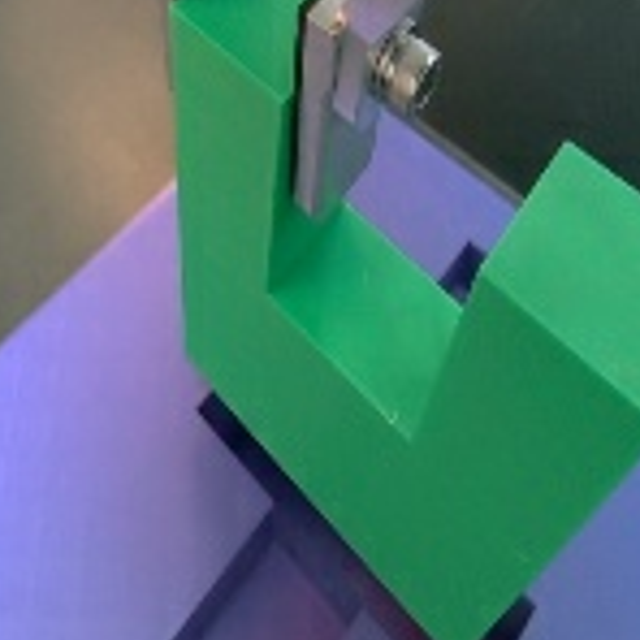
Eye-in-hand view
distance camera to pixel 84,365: 0.22 meters.
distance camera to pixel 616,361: 0.11 meters.
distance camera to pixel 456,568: 0.16 meters.
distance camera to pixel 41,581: 0.19 meters.
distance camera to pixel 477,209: 0.27 meters.
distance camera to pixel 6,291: 0.30 meters.
